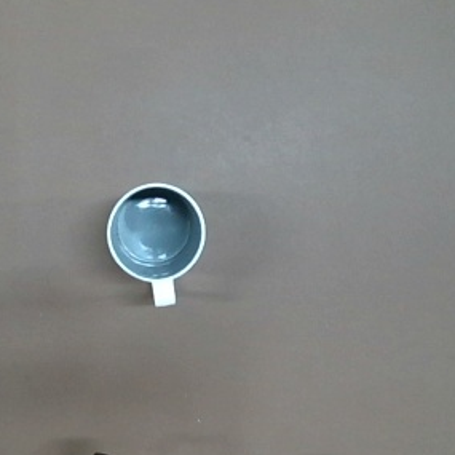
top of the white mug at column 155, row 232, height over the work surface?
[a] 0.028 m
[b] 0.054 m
[b]
